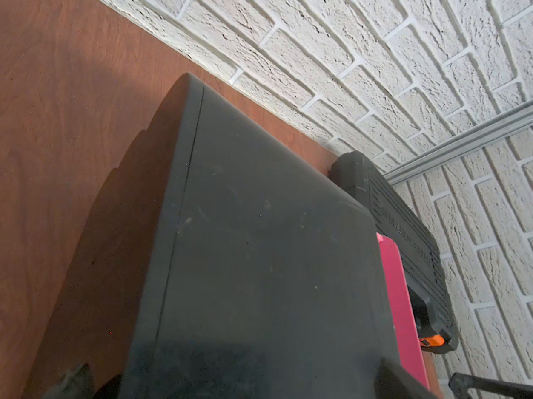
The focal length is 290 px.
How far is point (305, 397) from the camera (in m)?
0.124
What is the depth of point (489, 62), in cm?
54.7
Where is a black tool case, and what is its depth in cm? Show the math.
Location: (358, 176)
Edge pixels: (351, 152), (457, 345)
Apparent size = √((457 − 351)² + (345 − 152)²) = 220 px
True size ≈ 42.4 cm
Distance from the camera = focal length × true size ÷ apparent size = 290 × 42.4 ÷ 220 = 55.9 cm
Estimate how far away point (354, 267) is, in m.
0.192
